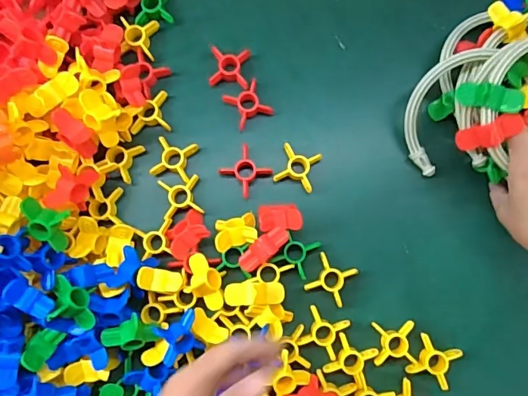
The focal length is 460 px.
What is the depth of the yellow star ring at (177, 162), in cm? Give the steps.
Endpoints: (158, 140), (199, 149)
Real span ≈ 4.4 cm
Span in pixels = √((199 − 158)² + (149 − 140)²) = 42 px
Distance from the camera = focal length × real span / span in pixels = 460 × 4.4 / 42 = 48.2 cm
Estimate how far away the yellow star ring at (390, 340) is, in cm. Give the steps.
Endpoints: (376, 323), (376, 365)
Real span ≈ 4.2 cm
Span in pixels = 365 − 323 = 42 px
Distance from the camera = focal length × real span / span in pixels = 460 × 4.2 / 42 = 46.0 cm
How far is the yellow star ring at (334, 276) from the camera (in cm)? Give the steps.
Endpoints: (304, 285), (343, 305)
Real span ≈ 4.5 cm
Span in pixels = √((343 − 304)² + (305 − 285)²) = 44 px
Distance from the camera = focal length × real span / span in pixels = 460 × 4.5 / 44 = 47.0 cm
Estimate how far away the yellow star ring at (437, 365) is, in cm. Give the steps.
Endpoints: (405, 368), (449, 389)
Real span ≈ 4.8 cm
Span in pixels = √((449 − 405)² + (389 − 368)²) = 49 px
Distance from the camera = focal length × real span / span in pixels = 460 × 4.8 / 49 = 45.1 cm
